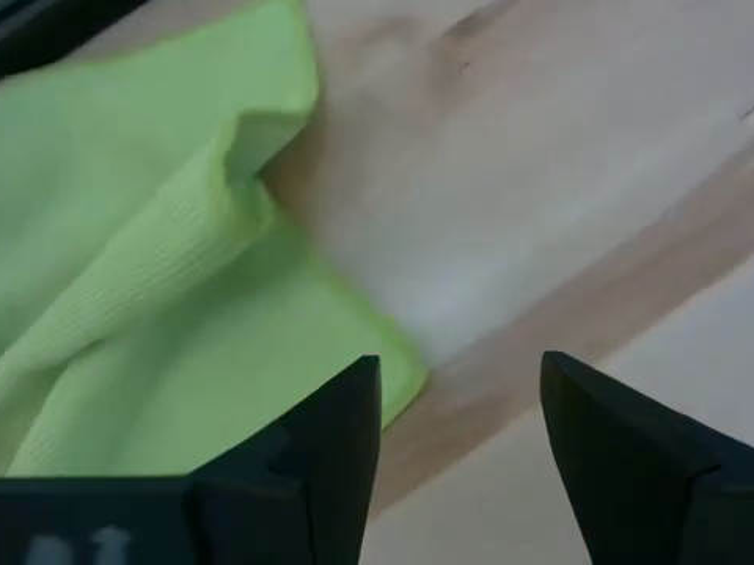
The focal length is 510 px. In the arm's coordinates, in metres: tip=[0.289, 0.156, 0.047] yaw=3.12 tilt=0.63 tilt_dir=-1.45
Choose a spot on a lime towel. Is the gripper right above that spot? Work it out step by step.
Lime towel: pixel (132, 314)
Spot straight below the gripper: (461, 394)
Gap right in the image ≈ -0.092 m
Gap up in the image ≈ 0.021 m
Image right, in the arm's axes = (cos(yaw), sin(yaw)) = (cos(3.12), sin(3.12)) = (-1.000, 0.022)
Image up, in the arm's axes = (-sin(yaw), cos(yaw)) = (-0.022, -1.000)
Move = gap right × image right + gap up × image up = -0.092 × (-1.000, 0.022) + 0.021 × (-0.022, -1.000) = (0.092, -0.023) m
New position = tip + move = (0.289, 0.156) + (0.092, -0.023) = (0.381, 0.133) m
Distance to move = √(0.092² + (-0.023)²) = 0.095 m
Lined up (within 0.02 m)? 0.095 ≥ 0.02, so no
